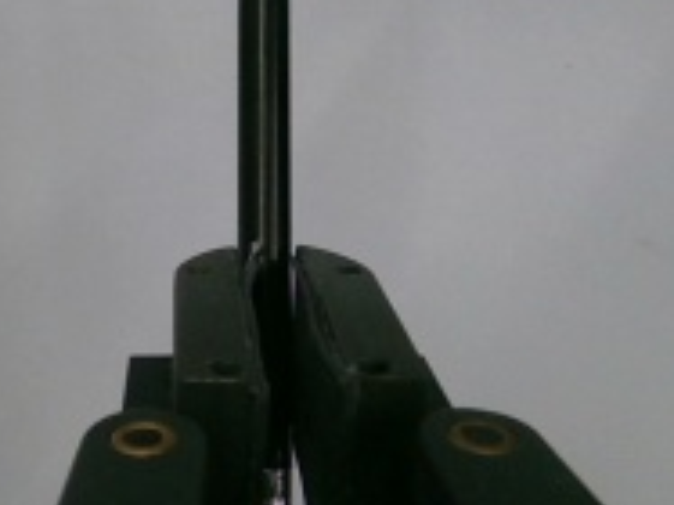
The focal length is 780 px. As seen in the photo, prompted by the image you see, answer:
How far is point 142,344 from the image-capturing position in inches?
6.87

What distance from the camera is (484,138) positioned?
0.211 m

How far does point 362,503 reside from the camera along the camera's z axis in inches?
2.75

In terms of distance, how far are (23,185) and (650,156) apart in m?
0.159

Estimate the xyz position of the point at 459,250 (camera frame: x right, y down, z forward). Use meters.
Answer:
(0.028, 0.000, 0.198)

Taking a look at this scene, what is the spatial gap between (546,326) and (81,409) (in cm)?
10.9

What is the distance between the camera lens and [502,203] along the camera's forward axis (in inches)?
8.06

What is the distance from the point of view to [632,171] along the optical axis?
215 mm

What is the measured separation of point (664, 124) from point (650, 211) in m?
0.027

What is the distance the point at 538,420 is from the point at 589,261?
1.67 inches

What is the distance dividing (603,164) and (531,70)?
0.104ft

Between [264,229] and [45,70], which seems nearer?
[264,229]

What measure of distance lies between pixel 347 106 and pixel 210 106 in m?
0.036

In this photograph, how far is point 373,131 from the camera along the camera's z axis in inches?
8.15

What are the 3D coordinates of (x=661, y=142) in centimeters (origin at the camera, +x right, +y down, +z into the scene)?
(8.1, -2.8, 21.9)

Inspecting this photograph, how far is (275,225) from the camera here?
0.093 metres

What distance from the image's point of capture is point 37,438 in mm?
162

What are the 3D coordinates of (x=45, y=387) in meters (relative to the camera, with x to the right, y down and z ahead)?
(-0.065, 0.030, 0.166)

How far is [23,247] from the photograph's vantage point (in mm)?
178

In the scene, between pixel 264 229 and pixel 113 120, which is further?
pixel 113 120
